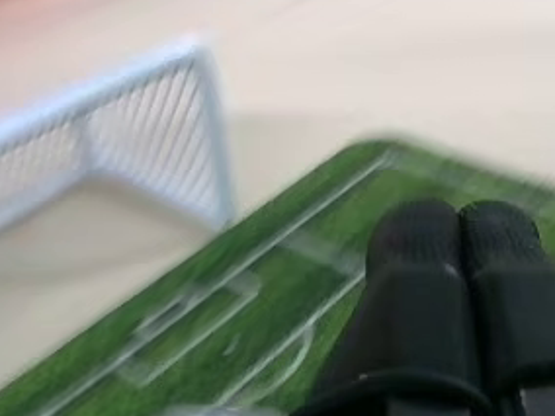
Give the 3D distance separating the surface at [311, 274] and the surface at [194, 299]. In mm, please. A rough figure will do. Spell it out. Answer: Thirty-three millimetres.
Which one is more in the foreground, the surface at [262, 370] or the surface at [495, 254]? Answer: The surface at [495, 254].
What is the direct line distance between the surface at [262, 370] and the surface at [280, 272] (mm)? A rough figure will do. Spell it out. Answer: Thirty-seven millimetres.
